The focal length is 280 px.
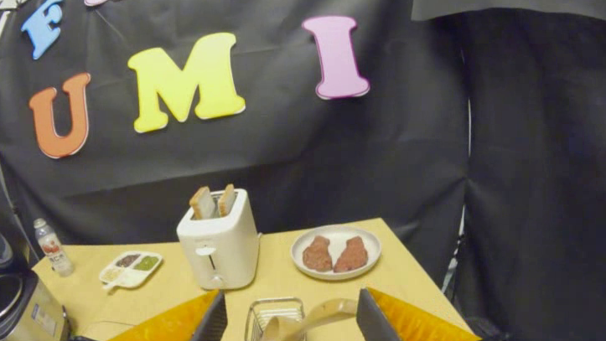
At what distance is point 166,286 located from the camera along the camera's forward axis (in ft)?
1.593

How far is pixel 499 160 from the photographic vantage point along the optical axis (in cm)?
69.9

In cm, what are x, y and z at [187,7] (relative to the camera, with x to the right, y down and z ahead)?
(-37.1, -63.4, 68.3)

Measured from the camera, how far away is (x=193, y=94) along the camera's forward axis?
0.745 metres

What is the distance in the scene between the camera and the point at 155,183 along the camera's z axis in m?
0.751

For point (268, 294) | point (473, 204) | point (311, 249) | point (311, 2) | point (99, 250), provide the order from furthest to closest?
1. point (473, 204)
2. point (311, 2)
3. point (99, 250)
4. point (311, 249)
5. point (268, 294)

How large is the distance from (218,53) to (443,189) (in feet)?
3.020

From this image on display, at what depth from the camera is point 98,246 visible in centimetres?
66.3

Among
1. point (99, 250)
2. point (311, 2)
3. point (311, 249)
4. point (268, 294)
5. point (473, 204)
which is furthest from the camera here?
point (473, 204)

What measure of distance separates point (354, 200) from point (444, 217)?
38.0 centimetres

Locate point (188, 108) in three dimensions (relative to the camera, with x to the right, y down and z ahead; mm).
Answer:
(-345, -219, 749)

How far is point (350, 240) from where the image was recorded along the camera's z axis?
0.587m

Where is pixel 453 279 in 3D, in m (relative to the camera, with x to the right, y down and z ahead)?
(0.665, 0.520, 0.954)

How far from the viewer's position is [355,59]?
2.554ft

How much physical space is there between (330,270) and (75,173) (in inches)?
34.83

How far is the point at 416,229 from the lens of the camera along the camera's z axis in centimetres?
91.1

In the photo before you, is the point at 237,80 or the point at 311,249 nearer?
the point at 311,249

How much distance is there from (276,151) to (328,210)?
27.2 centimetres

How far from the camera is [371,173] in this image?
2.781 feet

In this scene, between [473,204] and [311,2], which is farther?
[473,204]

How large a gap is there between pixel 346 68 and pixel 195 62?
465mm

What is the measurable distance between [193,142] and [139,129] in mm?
192

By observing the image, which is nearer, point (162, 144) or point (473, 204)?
point (162, 144)
